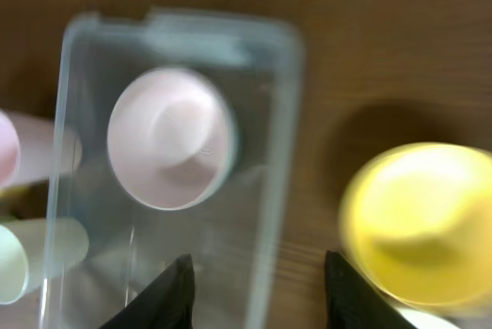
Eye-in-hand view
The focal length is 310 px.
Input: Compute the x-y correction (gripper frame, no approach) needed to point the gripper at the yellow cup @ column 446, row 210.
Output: You'd move 6.4 inches to the right and 2.9 inches down.
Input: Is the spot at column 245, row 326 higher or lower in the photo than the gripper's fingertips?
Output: In the photo, the spot at column 245, row 326 appears lower than the gripper's fingertips.
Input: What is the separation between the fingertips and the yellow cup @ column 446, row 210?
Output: Something like 8.9 inches.
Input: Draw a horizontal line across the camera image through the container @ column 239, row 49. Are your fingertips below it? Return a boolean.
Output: True.
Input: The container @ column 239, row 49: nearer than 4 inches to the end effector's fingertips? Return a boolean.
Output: False
